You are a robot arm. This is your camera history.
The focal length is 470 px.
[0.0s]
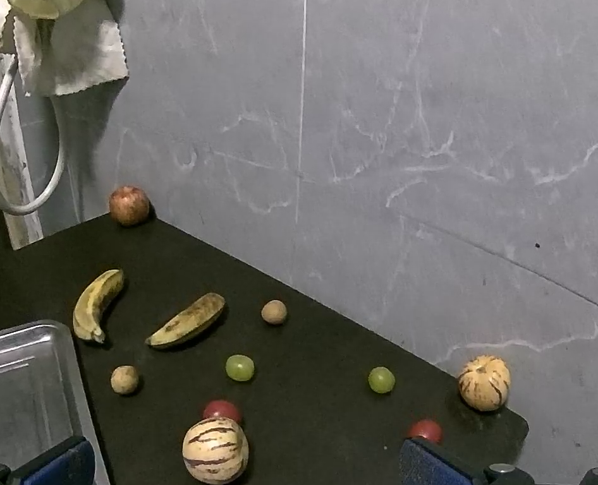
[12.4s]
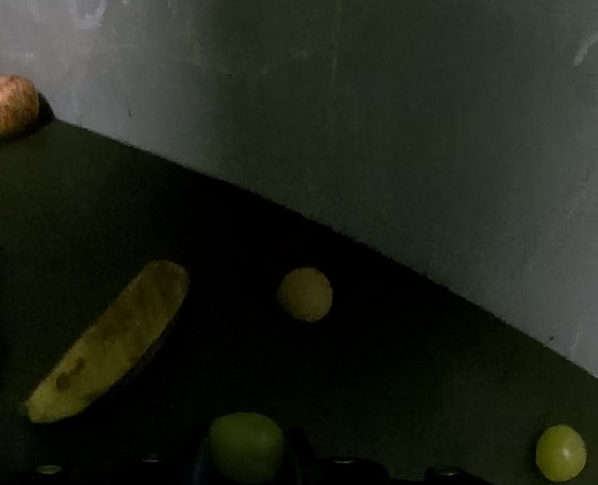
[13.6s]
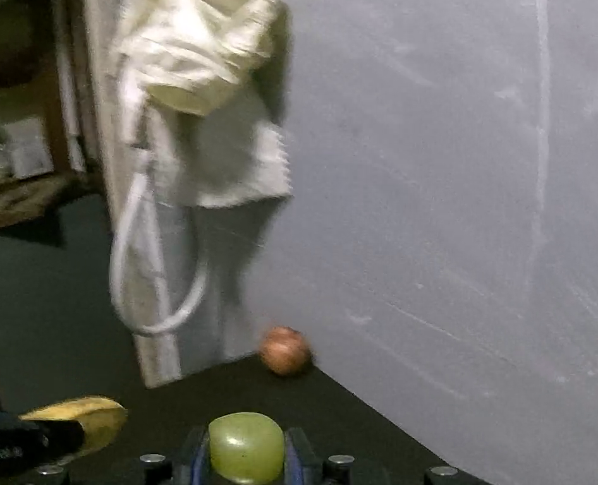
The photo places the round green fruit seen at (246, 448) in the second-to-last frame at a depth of thirteen centimetres.
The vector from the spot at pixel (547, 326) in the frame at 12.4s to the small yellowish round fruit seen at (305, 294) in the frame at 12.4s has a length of fourteen centimetres.
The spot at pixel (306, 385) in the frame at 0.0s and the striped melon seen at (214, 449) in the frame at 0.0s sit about fourteen centimetres from each other.
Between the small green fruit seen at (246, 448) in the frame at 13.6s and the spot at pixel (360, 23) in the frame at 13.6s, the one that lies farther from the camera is the spot at pixel (360, 23) in the frame at 13.6s.
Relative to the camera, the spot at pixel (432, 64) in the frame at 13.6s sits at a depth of thirty-nine centimetres.
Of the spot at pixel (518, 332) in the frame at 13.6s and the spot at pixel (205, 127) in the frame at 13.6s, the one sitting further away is the spot at pixel (205, 127) in the frame at 13.6s.
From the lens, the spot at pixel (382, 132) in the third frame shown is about forty-six centimetres away.
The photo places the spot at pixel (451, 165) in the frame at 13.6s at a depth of forty centimetres.
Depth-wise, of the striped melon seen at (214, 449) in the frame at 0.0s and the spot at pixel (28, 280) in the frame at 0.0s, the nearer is the striped melon seen at (214, 449) in the frame at 0.0s.
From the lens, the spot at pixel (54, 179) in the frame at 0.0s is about eighty-three centimetres away.
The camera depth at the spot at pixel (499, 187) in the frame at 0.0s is thirty-eight centimetres.
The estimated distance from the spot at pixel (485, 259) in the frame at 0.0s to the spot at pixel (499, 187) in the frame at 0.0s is seven centimetres.
